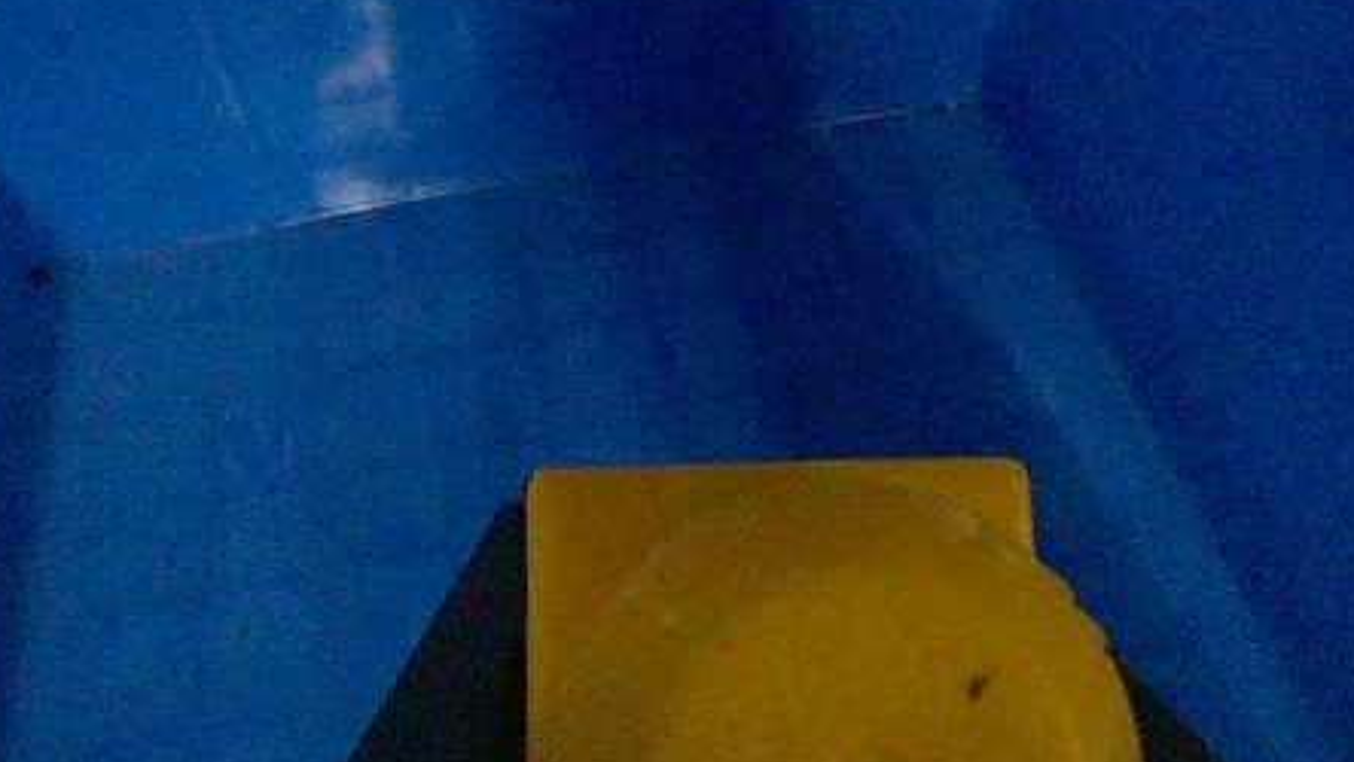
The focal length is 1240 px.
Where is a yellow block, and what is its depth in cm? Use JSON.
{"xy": [840, 751], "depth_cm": 6.2}
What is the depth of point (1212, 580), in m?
0.289
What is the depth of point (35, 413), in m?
0.351
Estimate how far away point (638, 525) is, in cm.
7.6
